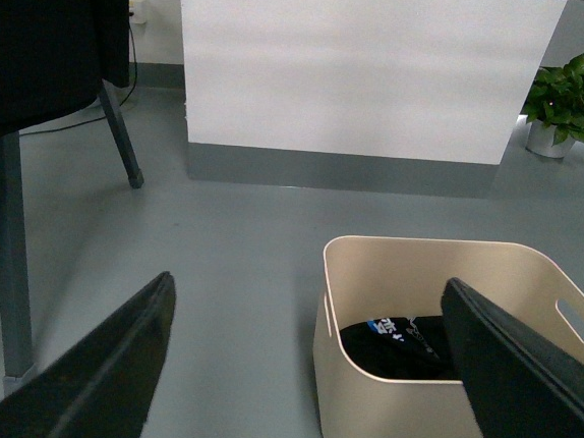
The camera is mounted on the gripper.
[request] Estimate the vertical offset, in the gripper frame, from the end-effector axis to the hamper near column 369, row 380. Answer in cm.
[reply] down by 33.2cm
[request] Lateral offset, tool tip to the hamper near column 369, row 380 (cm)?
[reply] right by 10.8cm
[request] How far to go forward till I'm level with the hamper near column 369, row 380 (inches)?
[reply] 8.9in
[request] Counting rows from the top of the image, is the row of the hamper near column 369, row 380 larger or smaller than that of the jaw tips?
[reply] larger
